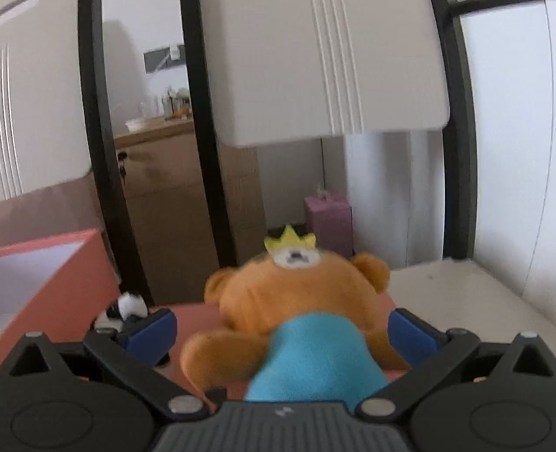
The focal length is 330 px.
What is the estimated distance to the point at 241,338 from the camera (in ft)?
0.585

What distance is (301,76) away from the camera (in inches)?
13.32

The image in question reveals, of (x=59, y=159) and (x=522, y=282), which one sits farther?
(x=59, y=159)

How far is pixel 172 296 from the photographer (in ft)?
3.141

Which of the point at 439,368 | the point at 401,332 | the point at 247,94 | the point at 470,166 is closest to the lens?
the point at 439,368

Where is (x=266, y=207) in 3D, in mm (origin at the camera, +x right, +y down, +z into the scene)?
(-47, -74, 1319)

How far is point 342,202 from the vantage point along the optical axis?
42.43 inches

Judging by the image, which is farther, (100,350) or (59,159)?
(59,159)

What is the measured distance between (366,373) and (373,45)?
350 millimetres

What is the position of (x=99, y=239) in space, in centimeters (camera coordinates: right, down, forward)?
(-21.3, 1.5, 34.7)

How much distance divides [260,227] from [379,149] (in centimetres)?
39.4

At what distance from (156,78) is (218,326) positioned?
3.628 feet

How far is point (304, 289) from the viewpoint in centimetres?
20.6

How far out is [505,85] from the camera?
0.288 metres

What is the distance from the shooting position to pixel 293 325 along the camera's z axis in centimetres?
18.6

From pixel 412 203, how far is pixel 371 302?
46.4 centimetres

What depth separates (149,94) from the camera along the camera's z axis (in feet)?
3.612

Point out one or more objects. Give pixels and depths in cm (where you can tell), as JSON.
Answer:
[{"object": "small black-and-white plush", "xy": [124, 308], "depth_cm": 22.9}, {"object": "blue shirt", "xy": [319, 360], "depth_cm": 15.7}, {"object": "small pink carton", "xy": [330, 219], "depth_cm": 105.4}, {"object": "wooden cabinet", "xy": [168, 197], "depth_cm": 83.9}, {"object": "box", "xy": [28, 302]}]
